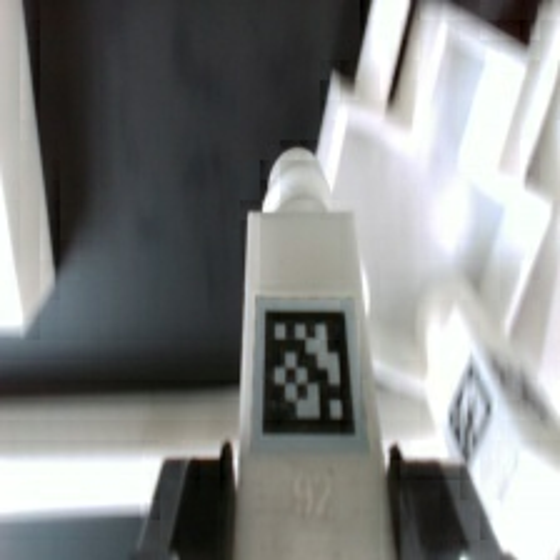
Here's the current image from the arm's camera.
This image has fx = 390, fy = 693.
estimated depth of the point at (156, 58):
7.3 inches.
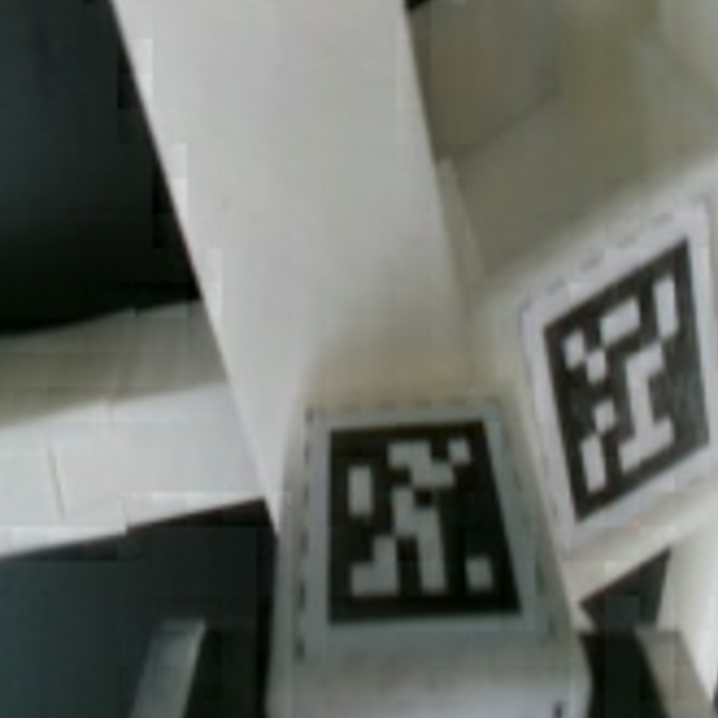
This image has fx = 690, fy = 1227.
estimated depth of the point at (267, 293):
3.4 inches.
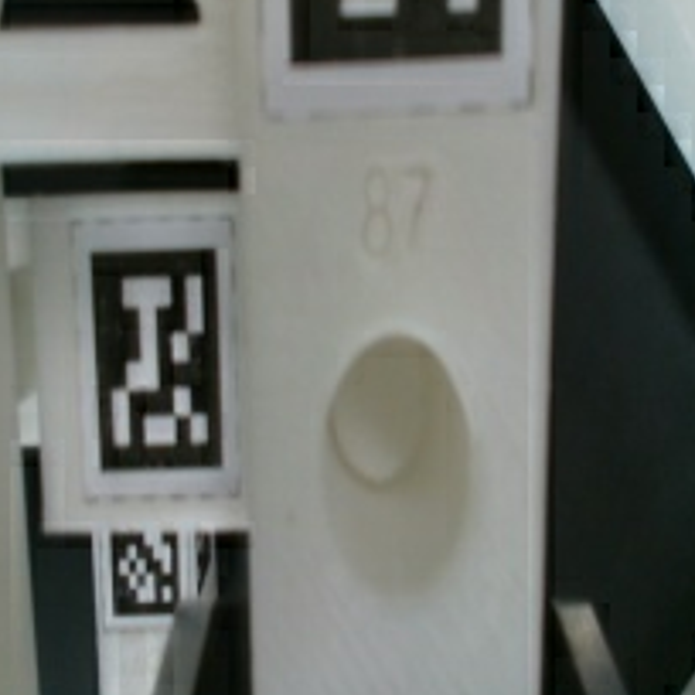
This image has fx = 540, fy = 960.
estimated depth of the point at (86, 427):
3.4 inches.
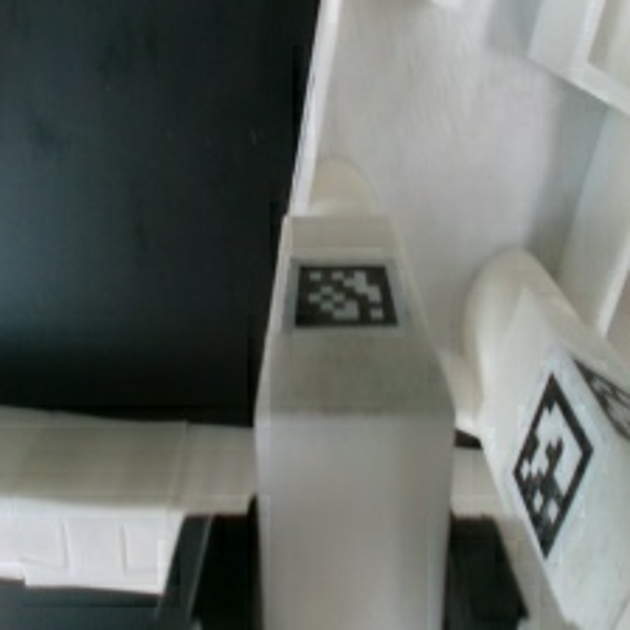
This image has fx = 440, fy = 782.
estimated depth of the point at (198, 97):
5.7 inches.
